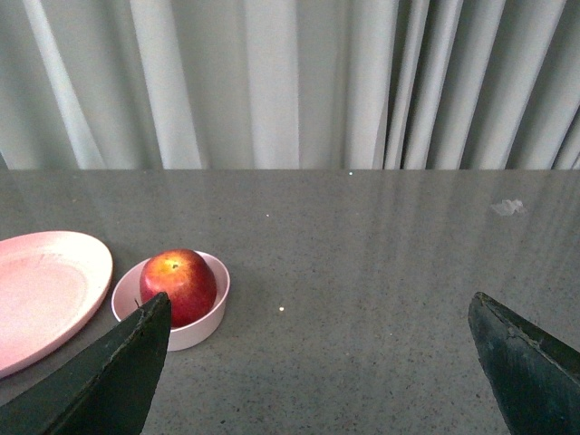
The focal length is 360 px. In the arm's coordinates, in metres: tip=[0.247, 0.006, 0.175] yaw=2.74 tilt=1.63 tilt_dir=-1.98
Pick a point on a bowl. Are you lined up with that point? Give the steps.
Bowl: pixel (206, 328)
Going straight down, the gripper lands: below the image
Error right in the image ~ -0.098 m
Error up in the image ~ 0.194 m
Image right, in the arm's axes = (cos(yaw), sin(yaw)) = (cos(2.74), sin(2.74)) = (-0.920, 0.391)
Image up, in the arm's axes = (-sin(yaw), cos(yaw)) = (-0.391, -0.920)
Move = error right * image right + error up * image up = -0.098 * (-0.920, 0.391) + 0.194 * (-0.391, -0.920) = (0.014, -0.217) m
New position = tip + move = (0.247, 0.006) + (0.014, -0.217) = (0.261, -0.211) m
Distance to move = sqrt(0.014**2 + (-0.217)**2) = 0.217 m
Lined up (within 0.02 m)? 0.217 >= 0.02, so no
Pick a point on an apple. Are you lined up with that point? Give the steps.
Apple: pixel (178, 285)
Going straight down, the gripper lands: below the image
Error right in the image ~ -0.119 m
Error up in the image ~ 0.201 m
Image right, in the arm's axes = (cos(yaw), sin(yaw)) = (cos(2.74), sin(2.74)) = (-0.920, 0.391)
Image up, in the arm's axes = (-sin(yaw), cos(yaw)) = (-0.391, -0.920)
Move = error right * image right + error up * image up = -0.119 * (-0.920, 0.391) + 0.201 * (-0.391, -0.920) = (0.031, -0.231) m
New position = tip + move = (0.247, 0.006) + (0.031, -0.231) = (0.278, -0.225) m
Distance to move = sqrt(0.031**2 + (-0.231)**2) = 0.233 m
Lined up (within 0.02 m)? 0.233 >= 0.02, so no
